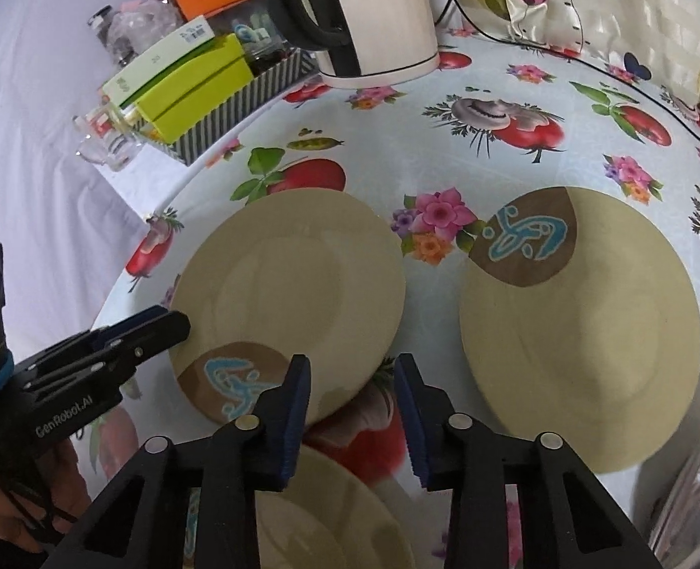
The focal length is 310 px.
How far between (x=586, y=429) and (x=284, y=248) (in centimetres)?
18.7

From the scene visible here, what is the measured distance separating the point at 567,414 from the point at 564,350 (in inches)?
1.21

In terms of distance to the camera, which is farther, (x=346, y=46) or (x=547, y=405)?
(x=346, y=46)

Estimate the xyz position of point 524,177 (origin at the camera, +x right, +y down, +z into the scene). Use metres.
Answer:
(0.116, -0.071, 0.172)

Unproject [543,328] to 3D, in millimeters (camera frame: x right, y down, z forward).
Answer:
(90, 21, 123)

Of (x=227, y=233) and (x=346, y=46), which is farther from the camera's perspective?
(x=346, y=46)

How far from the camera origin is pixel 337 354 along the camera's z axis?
140 mm

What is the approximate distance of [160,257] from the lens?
0.786 ft

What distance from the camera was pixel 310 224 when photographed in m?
0.180

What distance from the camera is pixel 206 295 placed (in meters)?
0.181

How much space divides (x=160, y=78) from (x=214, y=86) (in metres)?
0.072

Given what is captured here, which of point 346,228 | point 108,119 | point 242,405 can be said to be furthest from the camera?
point 108,119

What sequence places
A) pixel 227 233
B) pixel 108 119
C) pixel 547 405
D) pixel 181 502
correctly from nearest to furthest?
pixel 181 502, pixel 547 405, pixel 227 233, pixel 108 119

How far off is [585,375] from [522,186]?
122 mm

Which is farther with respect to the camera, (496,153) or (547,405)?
(496,153)

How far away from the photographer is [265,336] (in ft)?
0.530

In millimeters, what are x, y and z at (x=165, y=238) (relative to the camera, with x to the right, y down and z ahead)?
(-172, -43, 249)

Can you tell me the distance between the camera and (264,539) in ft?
0.366

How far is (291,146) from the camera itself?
0.253 metres

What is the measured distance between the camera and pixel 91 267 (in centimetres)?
76.0

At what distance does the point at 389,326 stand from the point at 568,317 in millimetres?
89

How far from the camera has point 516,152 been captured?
184mm

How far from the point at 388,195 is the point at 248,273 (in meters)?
0.102
